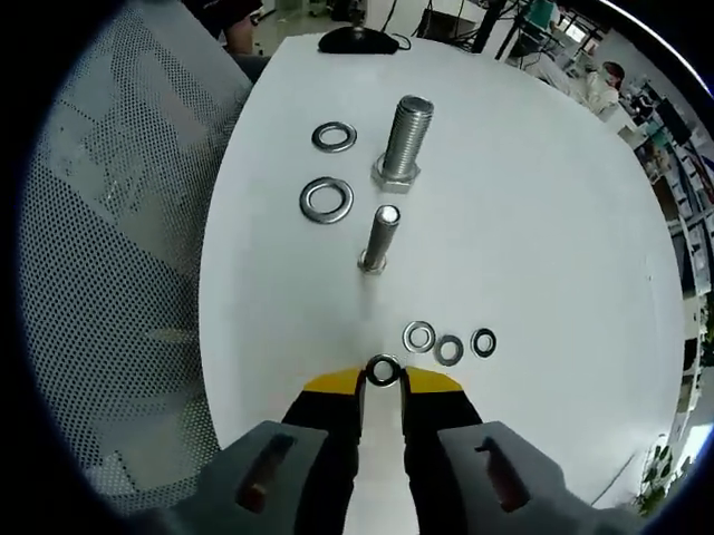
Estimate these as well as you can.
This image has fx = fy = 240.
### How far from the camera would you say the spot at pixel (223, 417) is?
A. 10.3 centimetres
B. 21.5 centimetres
A. 10.3 centimetres

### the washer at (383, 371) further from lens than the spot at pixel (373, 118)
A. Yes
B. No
B. No

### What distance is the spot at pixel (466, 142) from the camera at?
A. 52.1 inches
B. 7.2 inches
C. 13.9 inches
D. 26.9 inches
B. 7.2 inches

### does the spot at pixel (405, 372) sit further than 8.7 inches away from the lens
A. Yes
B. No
B. No

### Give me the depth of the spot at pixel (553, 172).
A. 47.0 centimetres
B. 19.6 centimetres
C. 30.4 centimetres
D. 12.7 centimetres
B. 19.6 centimetres

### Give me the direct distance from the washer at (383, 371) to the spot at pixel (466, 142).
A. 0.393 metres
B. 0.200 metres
B. 0.200 metres

